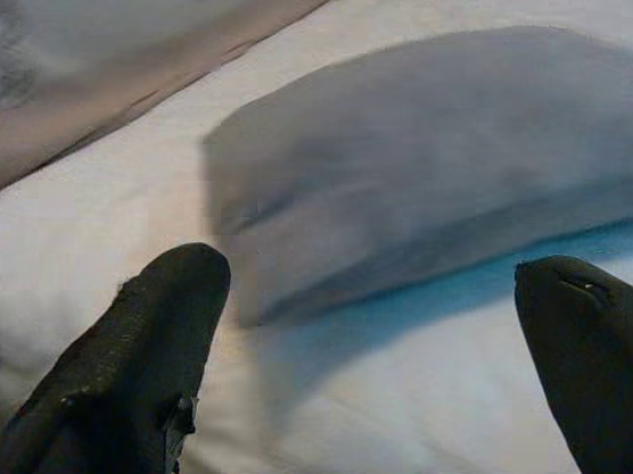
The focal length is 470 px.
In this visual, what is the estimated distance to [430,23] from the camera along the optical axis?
2.876 ft

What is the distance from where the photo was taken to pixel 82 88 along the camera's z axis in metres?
0.625

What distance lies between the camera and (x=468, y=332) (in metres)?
0.332

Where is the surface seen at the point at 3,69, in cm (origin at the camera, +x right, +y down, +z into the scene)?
(-35.7, -19.2, 54.4)

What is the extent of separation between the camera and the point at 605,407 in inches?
2.73

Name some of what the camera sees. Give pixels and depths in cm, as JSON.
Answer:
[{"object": "pillow", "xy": [444, 167], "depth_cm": 28.4}]

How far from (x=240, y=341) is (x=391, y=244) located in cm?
15.2

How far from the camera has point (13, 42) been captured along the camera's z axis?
548 mm

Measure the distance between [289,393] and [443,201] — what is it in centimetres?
17.3

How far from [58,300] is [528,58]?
0.437 meters

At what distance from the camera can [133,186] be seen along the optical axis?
1.712ft

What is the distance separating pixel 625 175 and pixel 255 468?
329mm

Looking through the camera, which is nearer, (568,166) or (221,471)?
(568,166)

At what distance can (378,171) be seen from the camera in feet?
0.918

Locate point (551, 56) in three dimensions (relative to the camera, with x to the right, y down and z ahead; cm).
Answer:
(17.5, -13.5, 33.6)

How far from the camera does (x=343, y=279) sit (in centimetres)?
28.2

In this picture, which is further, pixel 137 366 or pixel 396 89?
pixel 396 89

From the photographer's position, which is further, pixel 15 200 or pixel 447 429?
pixel 15 200
